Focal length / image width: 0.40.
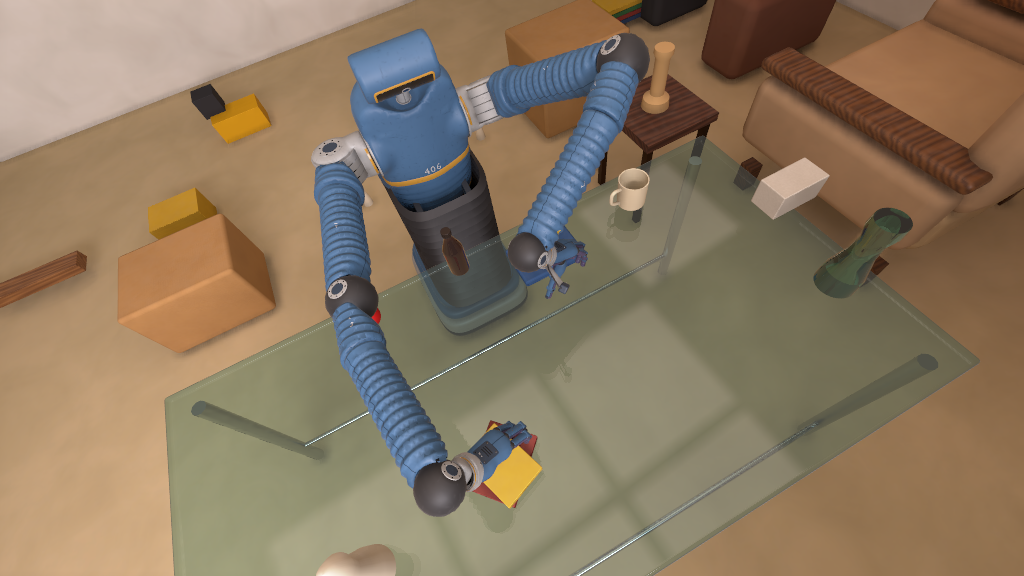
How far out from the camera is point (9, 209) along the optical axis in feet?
9.812

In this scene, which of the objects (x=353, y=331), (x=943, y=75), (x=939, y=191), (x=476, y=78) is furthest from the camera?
(x=476, y=78)

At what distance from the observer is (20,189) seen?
121.83 inches

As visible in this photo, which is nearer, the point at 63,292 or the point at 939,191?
the point at 939,191

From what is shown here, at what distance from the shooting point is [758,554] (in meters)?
1.478

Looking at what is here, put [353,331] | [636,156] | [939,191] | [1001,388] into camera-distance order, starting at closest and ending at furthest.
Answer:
1. [353,331]
2. [939,191]
3. [1001,388]
4. [636,156]

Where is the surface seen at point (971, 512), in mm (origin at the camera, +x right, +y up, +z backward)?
(1538, -751, -1464)

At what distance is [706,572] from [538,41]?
8.275 ft

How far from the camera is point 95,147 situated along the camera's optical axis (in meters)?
3.248

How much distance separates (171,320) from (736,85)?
10.970ft

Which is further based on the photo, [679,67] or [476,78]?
[476,78]

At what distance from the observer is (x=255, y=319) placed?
2.249 meters

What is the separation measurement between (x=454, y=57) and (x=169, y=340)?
2590 mm

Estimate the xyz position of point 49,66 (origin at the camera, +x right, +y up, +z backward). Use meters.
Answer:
(-3.217, 1.541, -3.042)

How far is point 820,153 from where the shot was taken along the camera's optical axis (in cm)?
167.6

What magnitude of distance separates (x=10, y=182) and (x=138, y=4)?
1590mm

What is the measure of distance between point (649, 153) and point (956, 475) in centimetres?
159.6

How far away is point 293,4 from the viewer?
342.0 centimetres

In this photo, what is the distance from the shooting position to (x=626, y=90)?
3.028 feet

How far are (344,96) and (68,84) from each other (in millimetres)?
1986

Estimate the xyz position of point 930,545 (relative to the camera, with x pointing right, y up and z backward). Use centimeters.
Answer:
(137.1, -84.3, -143.2)

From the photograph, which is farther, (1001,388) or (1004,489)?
(1001,388)

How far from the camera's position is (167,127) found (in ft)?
10.708
